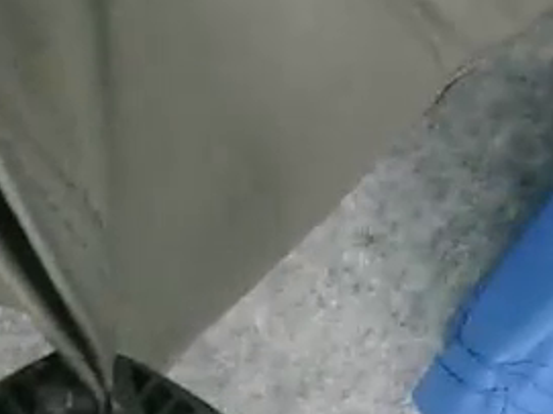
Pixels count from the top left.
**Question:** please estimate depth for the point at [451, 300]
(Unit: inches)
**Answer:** The camera sees the point at [451, 300] at a depth of 9.5 inches.

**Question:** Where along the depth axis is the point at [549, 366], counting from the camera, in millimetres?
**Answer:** The camera sees the point at [549, 366] at a depth of 221 millimetres.

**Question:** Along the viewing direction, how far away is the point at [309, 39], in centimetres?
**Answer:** The point at [309, 39] has a depth from the camera of 20.2 centimetres.

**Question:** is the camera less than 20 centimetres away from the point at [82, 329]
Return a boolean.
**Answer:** true

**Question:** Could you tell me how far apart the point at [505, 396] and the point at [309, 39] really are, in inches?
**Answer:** The direct distance between the point at [505, 396] and the point at [309, 39] works out to 3.6 inches.

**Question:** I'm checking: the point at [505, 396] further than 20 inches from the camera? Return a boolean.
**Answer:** false

